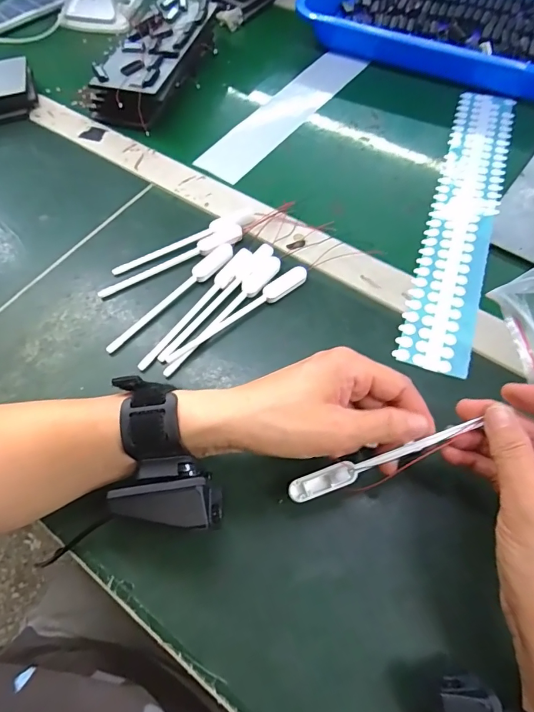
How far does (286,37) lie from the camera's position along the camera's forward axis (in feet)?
2.036

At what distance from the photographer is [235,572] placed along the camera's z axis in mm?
290

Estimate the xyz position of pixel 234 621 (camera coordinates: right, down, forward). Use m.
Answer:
(-0.020, 0.168, 0.277)

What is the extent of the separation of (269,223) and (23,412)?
0.273 meters

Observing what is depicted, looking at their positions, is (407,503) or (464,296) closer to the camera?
(407,503)

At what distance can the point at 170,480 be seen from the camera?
26.2 cm

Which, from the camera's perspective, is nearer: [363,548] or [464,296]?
[363,548]

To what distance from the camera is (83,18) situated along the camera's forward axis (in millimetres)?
631

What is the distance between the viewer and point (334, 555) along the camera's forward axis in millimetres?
294

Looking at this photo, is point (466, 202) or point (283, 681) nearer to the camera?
point (283, 681)

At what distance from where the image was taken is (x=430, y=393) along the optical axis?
1.151ft

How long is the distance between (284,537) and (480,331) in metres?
0.229

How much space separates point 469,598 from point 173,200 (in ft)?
1.410

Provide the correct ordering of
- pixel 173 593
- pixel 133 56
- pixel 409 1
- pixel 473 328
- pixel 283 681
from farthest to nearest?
pixel 409 1 > pixel 133 56 > pixel 473 328 > pixel 173 593 > pixel 283 681

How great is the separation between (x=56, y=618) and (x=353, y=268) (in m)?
0.441

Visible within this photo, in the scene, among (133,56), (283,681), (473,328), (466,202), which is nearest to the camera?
(283,681)

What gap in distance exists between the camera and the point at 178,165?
48.0 cm

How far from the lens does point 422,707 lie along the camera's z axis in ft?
0.808

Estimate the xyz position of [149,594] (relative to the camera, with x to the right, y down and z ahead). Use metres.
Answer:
(-0.077, 0.156, 0.288)

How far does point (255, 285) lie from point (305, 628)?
26.2 centimetres

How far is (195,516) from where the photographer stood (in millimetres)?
253

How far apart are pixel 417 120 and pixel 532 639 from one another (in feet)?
1.668

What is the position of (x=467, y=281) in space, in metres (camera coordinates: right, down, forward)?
(0.178, -0.066, 0.390)
